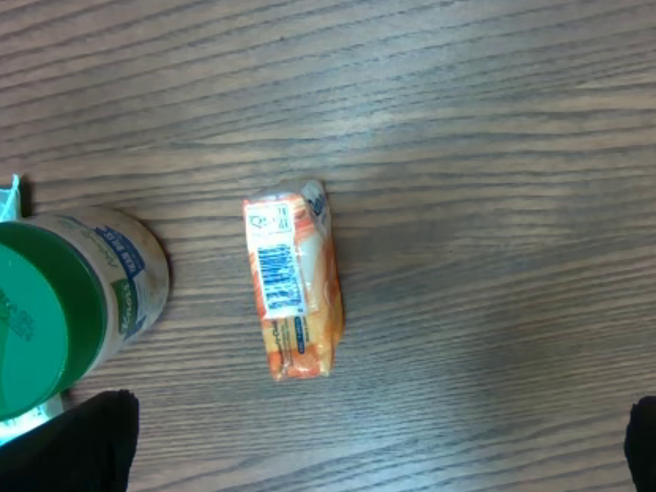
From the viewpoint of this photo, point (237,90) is 24 cm away.
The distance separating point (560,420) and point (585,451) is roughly 2 cm.
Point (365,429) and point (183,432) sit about 9 cm from each other.
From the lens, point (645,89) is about 22 cm away.
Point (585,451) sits 25 cm from the camera.
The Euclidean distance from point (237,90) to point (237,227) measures 6 cm.
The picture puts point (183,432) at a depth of 27 cm.
